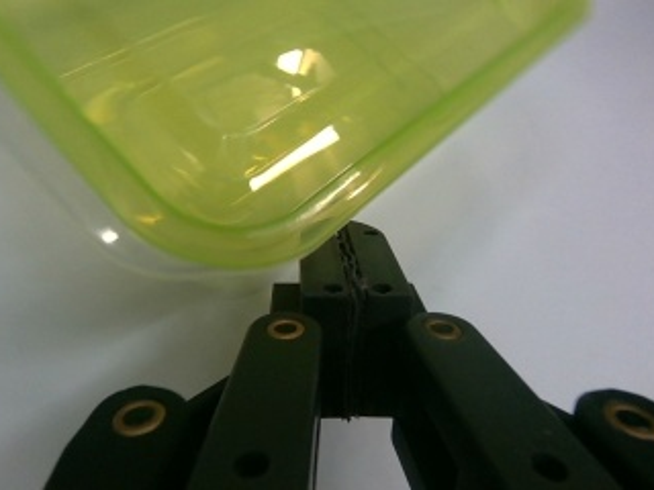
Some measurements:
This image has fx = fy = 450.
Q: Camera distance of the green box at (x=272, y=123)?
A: 154 mm.
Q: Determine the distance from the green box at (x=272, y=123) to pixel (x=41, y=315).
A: 93 mm.
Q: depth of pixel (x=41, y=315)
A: 105 mm.
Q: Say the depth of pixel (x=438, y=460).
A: 63 mm.
